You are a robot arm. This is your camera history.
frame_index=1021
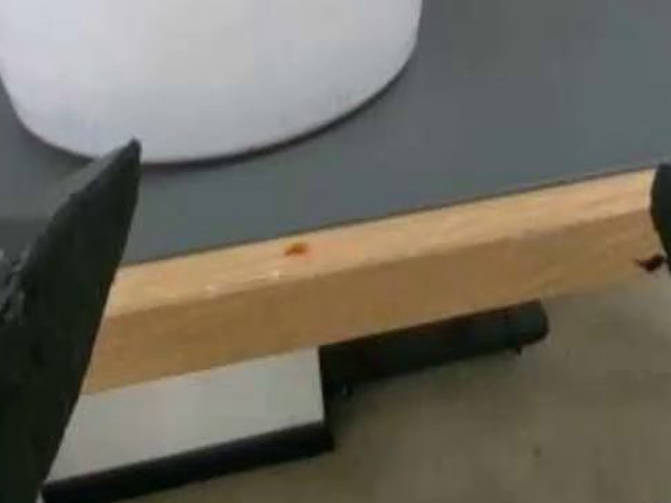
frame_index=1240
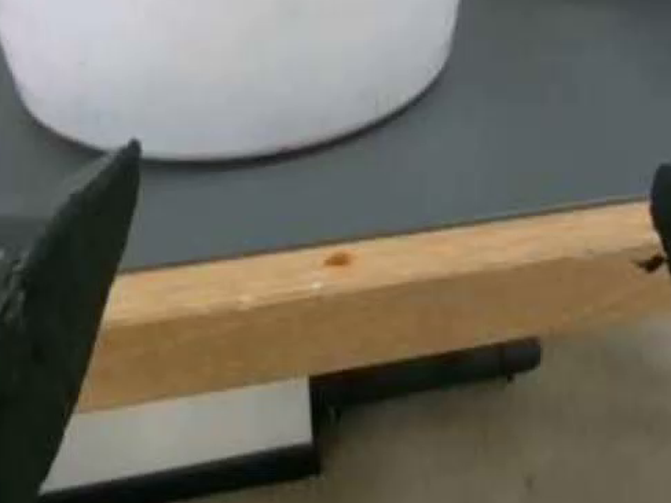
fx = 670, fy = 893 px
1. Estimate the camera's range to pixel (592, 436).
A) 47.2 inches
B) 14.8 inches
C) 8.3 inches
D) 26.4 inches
A
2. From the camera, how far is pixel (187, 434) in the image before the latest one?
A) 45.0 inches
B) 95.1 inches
A
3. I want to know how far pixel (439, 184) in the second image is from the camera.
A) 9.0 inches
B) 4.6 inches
A
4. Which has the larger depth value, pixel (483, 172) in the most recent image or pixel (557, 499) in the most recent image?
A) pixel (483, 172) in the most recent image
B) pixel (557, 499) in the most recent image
B
